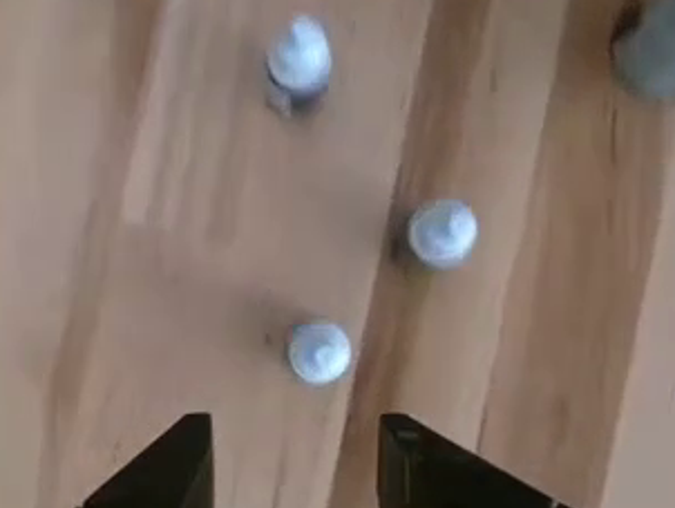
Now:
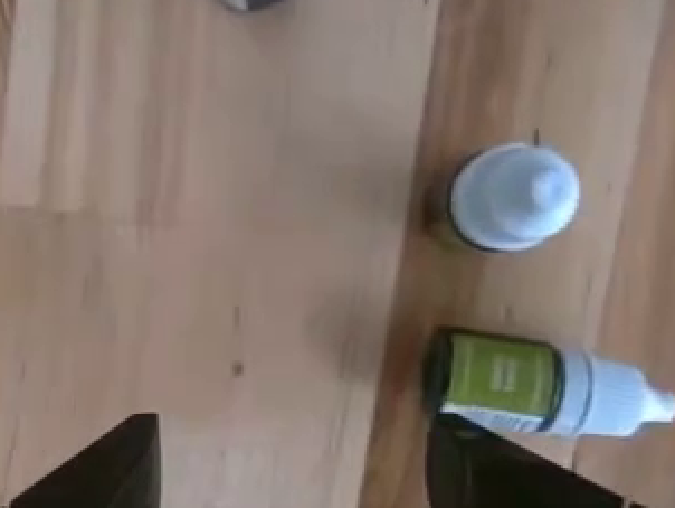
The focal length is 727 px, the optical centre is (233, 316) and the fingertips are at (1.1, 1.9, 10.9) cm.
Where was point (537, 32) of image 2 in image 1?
[464, 142]
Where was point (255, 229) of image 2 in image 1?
[285, 249]
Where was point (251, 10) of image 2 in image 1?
[292, 119]
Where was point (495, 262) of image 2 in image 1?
[436, 277]
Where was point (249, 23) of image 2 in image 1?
[289, 127]
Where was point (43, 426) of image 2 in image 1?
[132, 379]
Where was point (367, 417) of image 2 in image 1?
[350, 379]
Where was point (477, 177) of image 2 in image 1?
[421, 218]
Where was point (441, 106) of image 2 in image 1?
[406, 181]
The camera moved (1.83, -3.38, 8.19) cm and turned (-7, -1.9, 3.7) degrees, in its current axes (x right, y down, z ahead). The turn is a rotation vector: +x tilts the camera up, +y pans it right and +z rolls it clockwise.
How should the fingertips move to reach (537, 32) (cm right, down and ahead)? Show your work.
Match in image 1: (464, 142)
Lens distortion: small
Corrected for the turn = (464, 142) rotated by (7, 1.9, -3.7) degrees = (485, 26)
Shift in x = 485 - 537 = -52 px
Pixels from centre = 485 - 233 = 252 px
Depth = (focal length * move right - pixels from centre * move ahead) / shift = (727 * 1.83 - 252 * 8.19) / (-52) = (1330.41 - 2063.88) / (-52) = -733.47 / (-52) = 14.1 cm
Right of the camera = (x - centre x) * depth / focal length = (537 - 233) * 14.1 / 727 = 5.9 cm
Down from the camera = (y - centre y) * depth / focal length = (32 - 316) * 14.1 / 727 = -5.5 cm
From the fingertips = (right, down, depth) - fingertips = (5.9, -5.5, 14.1) - (1.1, 1.9, 10.9) = (4.8, -7.4, 3.2) cm
Would closing now pinch that exact spot? no
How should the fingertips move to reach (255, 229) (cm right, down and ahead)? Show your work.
Match in image 1: (285, 249)
Lens distortion: small
Corrected for the turn = (285, 249) rotated by (7, 1.9, -3.7) degrees = (303, 154)
Shift in y = 154 - 229 = -75 px
Pixels from centre = 154 - 316 = -162 px
Depth = (focal length * move down - pixels from centre * move ahead) / shift = (727 * (-3.38) - (-162) * 8.19) / (-75) = (-2457.26 - (-1326.78)) / (-75) = -1130.48 / (-75) = 15.1 cm
Right of the camera = (x - centre x) * depth / focal length = (255 - 233) * 15.1 / 727 = 0.5 cm
Down from the camera = (y - centre y) * depth / focal length = (229 - 316) * 15.1 / 727 = -1.8 cm
From the fingertips = (right, down, depth) - fingertips = (0.5, -1.8, 15.1) - (1.1, 1.9, 10.9) = (-0.6, -3.7, 4.2) cm
Would closing now pinch that exact spot? no
